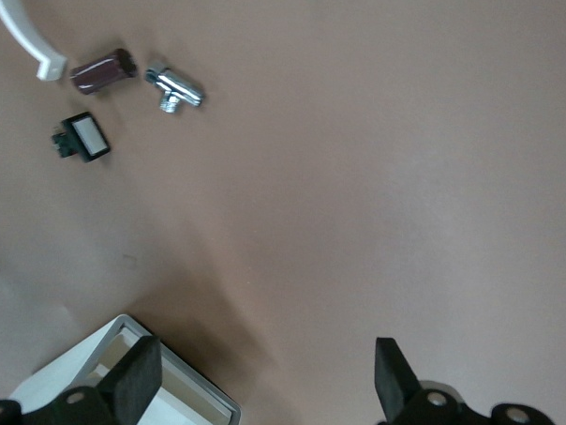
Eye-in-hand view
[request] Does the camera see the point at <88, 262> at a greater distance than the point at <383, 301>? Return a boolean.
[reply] True
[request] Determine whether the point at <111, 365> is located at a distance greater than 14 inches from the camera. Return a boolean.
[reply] True
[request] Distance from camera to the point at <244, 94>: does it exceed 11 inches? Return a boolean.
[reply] True
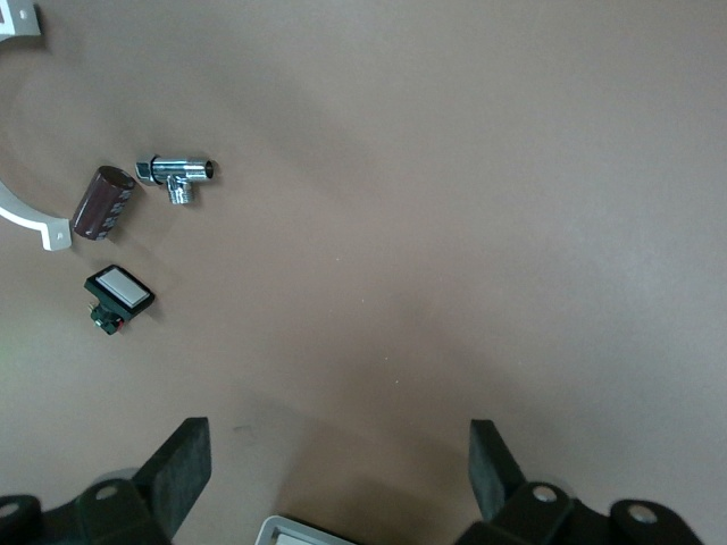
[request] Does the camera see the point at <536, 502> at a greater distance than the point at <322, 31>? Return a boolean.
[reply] False
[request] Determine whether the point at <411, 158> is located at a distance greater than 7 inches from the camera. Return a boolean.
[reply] True
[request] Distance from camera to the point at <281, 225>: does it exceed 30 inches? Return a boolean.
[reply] False
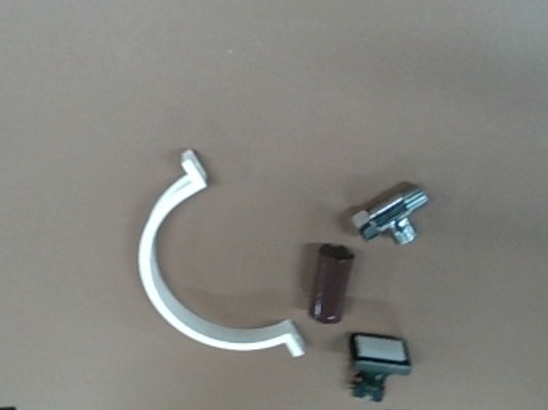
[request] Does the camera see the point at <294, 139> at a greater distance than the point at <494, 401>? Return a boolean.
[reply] False
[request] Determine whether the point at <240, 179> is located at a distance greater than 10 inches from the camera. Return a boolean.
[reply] True
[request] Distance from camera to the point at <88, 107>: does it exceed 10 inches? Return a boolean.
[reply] True
